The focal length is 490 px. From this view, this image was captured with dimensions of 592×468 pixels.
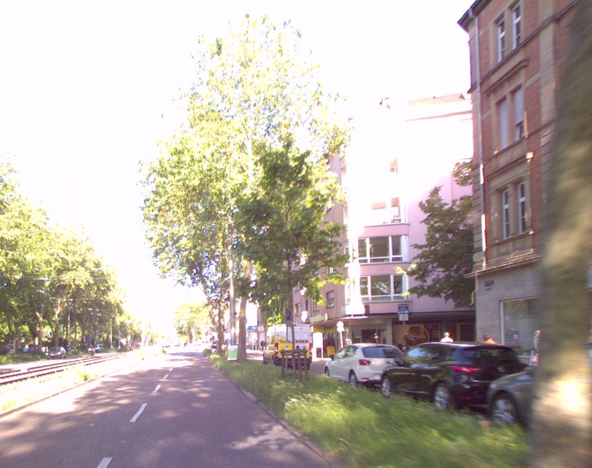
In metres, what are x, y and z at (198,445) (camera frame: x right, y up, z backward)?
(-1.36, -2.95, -6.54)

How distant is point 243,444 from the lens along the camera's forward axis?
6769 millimetres

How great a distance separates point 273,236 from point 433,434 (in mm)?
8778

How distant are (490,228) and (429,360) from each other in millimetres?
13940

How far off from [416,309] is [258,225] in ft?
85.8

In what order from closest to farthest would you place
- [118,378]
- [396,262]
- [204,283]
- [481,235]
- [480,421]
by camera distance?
[480,421] < [118,378] < [481,235] < [396,262] < [204,283]

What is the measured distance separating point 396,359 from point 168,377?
36.9 ft

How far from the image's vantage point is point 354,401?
30.3ft

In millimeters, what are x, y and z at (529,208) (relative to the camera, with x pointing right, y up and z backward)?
(8344, 700, -21561)

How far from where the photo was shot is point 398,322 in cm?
3840

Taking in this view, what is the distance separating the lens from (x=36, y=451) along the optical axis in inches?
228

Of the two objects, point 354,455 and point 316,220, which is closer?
point 354,455

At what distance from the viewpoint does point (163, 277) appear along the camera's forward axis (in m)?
42.8

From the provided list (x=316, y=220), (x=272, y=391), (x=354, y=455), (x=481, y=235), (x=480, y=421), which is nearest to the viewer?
(x=354, y=455)

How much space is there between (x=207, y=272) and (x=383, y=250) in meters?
15.1

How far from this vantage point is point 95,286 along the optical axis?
64211 mm

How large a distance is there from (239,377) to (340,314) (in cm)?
2667

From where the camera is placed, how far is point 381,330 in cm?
4430

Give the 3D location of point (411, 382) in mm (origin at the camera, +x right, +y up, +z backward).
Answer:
(3022, -3957, -13834)

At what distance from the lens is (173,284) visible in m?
48.3

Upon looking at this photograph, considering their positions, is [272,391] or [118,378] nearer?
[272,391]

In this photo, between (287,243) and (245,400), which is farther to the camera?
(287,243)

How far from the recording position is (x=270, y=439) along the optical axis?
7243 millimetres
